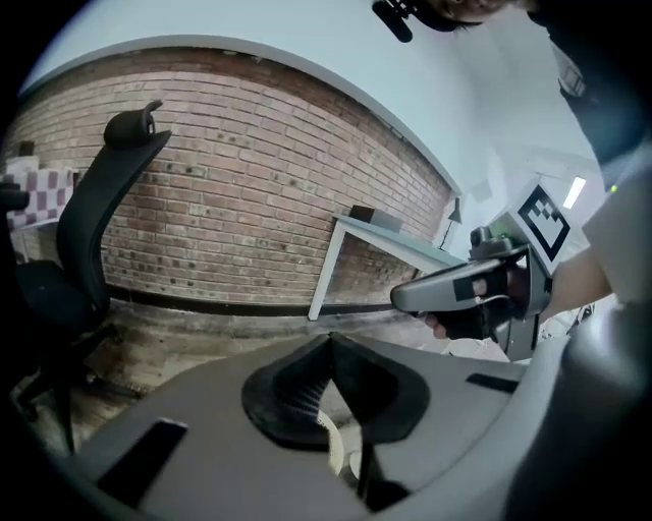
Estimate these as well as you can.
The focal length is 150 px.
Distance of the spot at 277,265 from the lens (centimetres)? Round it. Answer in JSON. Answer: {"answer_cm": 86}
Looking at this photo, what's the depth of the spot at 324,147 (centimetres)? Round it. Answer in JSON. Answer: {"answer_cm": 71}
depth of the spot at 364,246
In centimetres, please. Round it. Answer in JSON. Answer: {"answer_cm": 107}
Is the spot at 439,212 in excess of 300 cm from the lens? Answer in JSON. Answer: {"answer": false}
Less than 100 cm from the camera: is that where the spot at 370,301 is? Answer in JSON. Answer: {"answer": false}
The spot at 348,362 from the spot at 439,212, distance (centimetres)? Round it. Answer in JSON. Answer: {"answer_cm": 176}
